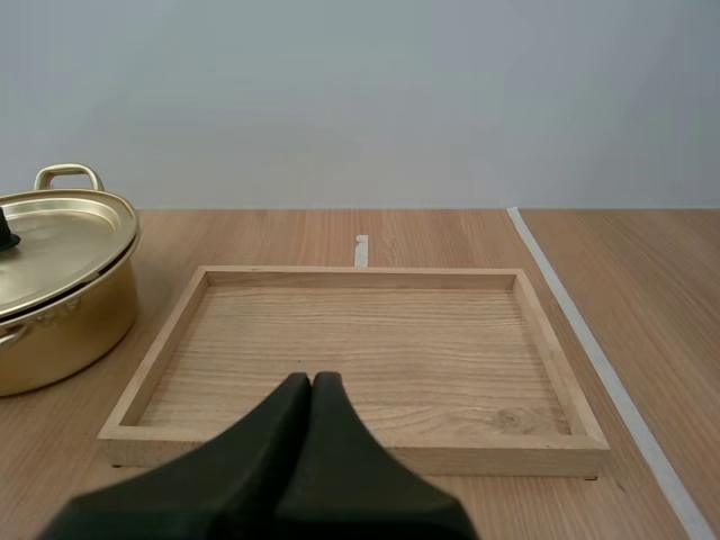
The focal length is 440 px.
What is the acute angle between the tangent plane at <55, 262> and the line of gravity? 82 degrees
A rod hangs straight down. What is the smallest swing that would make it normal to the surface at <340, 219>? 0 degrees
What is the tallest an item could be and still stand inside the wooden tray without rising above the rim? 1.5 cm
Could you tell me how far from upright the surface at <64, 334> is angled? 13 degrees
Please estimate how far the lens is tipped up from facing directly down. 55 degrees
